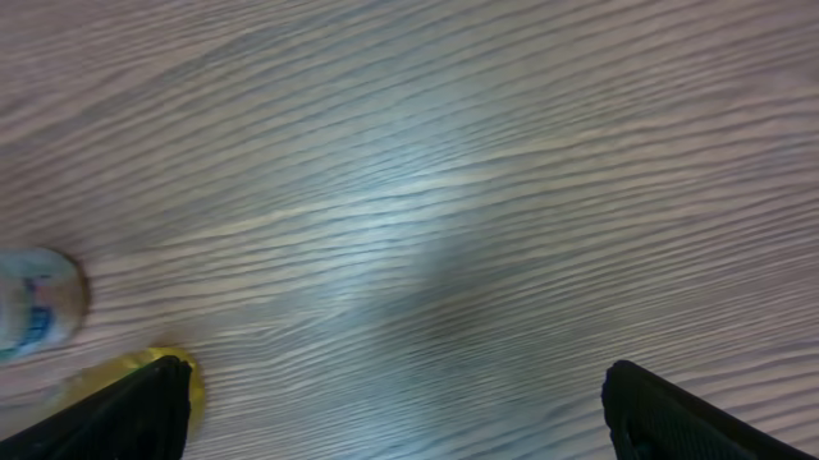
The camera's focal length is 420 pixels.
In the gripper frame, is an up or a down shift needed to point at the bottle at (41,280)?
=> down
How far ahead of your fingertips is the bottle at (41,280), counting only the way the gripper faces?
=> 13.2 cm
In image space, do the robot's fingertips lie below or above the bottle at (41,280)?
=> below
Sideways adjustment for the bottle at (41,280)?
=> left by 21.3 cm
